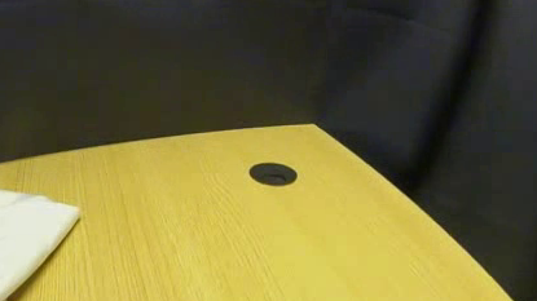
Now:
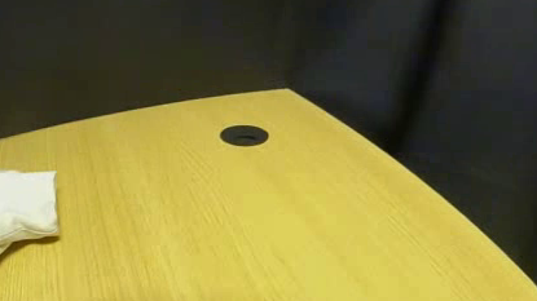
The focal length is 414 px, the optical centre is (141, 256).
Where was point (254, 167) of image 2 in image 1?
[281, 206]
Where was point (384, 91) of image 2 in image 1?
[410, 132]
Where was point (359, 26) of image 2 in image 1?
[389, 65]
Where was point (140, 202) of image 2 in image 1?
[174, 238]
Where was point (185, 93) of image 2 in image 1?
[215, 124]
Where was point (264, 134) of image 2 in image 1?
[292, 174]
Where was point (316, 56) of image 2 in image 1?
[346, 93]
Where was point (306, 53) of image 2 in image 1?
[336, 90]
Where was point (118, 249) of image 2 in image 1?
[153, 288]
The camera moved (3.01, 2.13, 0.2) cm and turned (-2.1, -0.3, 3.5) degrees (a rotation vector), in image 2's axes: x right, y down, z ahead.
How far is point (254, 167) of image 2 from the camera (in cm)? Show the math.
Same point in image 1: (281, 206)
Lens distortion: too large to triangulate
Estimated depth ~ 38.9 cm
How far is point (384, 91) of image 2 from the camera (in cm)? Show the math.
Same point in image 1: (410, 132)
Lens distortion: too large to triangulate
Estimated depth ~ 51.9 cm
